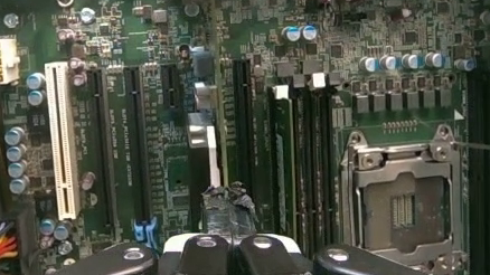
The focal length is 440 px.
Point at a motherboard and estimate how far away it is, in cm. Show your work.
Position in the image: (329, 91)
Endpoints: (6, 126), (469, 114)
Span in pixels = sqrt((469 - 6)^2 + (126 - 114)^2) = 463 px
Actual span ≈ 27.4 cm
Distance from the camera = focal length * actual span / span in pixels = 440 * 27.4 / 463 = 26.0 cm
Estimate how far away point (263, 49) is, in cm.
25.5
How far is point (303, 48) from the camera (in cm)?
25.7
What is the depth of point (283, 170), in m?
0.24
